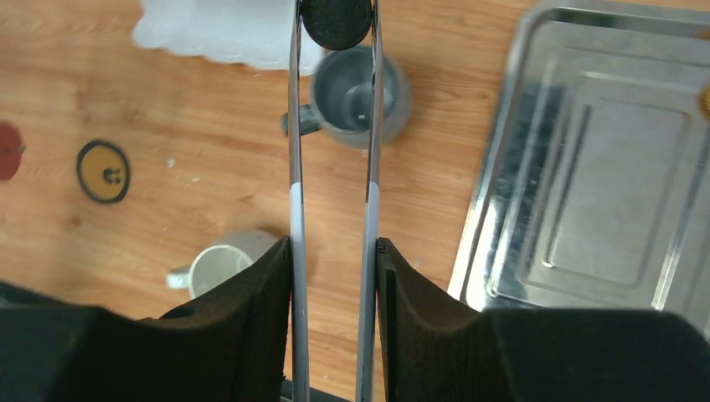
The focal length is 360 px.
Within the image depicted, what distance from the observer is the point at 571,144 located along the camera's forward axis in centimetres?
35.9

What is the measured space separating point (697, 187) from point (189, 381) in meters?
0.452

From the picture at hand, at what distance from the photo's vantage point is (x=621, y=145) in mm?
349

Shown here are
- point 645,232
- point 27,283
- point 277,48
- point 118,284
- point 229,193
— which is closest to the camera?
point 645,232

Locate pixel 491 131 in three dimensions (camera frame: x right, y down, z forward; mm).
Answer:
(144, -69, 369)

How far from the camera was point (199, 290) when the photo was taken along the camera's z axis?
0.368 m

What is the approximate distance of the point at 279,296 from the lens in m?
0.106

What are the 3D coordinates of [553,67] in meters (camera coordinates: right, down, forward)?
(0.204, -0.133, 0.360)

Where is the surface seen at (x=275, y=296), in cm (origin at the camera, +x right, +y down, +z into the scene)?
(-2.1, 2.7, 10.1)

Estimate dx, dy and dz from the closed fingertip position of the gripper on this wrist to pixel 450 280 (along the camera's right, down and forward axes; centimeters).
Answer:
(11.2, 6.8, 23.6)

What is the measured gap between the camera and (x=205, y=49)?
427 millimetres

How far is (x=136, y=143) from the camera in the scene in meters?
0.471

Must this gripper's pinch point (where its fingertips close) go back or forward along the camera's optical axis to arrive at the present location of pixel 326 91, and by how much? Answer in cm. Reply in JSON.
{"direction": "forward", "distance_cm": 20.9}

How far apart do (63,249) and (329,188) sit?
40.1cm

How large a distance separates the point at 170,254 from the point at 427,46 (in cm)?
40.3

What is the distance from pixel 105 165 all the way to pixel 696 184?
675 millimetres

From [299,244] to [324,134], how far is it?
292mm

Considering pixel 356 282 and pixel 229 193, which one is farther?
pixel 229 193

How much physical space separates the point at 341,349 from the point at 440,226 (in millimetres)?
184

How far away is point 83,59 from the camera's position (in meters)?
0.485

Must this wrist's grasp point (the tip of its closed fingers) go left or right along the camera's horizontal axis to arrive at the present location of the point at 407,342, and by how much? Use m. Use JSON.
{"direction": "right", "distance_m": 0.016}

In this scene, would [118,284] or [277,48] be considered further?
[118,284]

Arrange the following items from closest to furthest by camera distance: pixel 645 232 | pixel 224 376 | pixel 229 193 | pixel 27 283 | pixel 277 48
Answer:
pixel 224 376, pixel 645 232, pixel 277 48, pixel 229 193, pixel 27 283

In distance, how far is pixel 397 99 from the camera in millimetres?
313

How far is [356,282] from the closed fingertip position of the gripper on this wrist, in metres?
0.275

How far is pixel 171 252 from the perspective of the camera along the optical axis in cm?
46.5

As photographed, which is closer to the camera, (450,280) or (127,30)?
(450,280)
